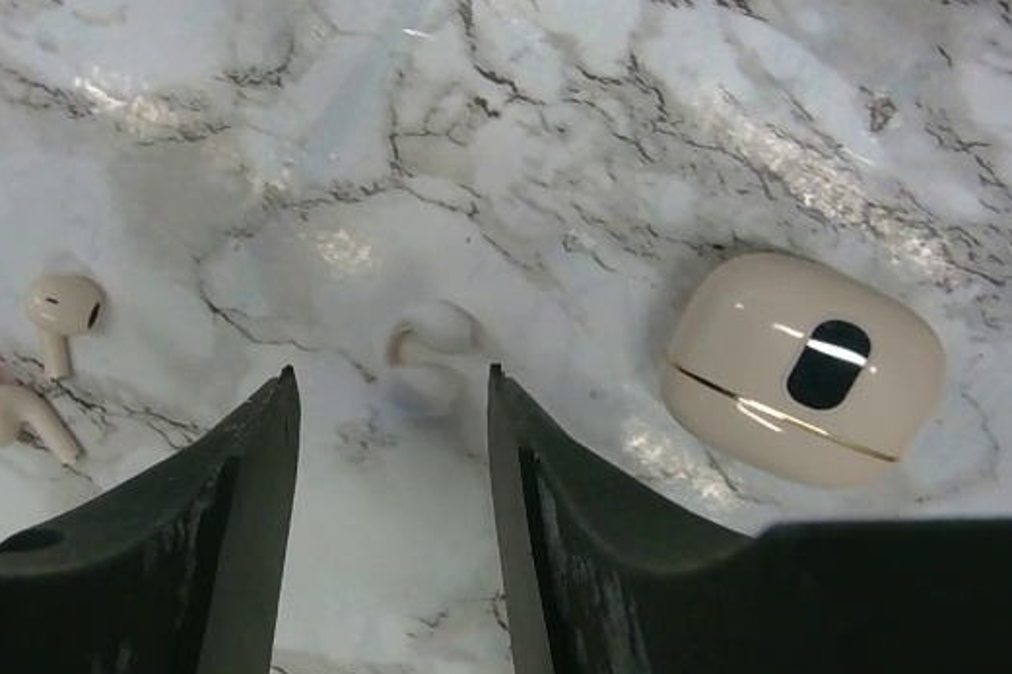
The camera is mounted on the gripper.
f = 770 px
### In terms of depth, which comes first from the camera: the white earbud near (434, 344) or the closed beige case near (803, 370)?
closed beige case

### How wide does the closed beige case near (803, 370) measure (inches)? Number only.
2.0

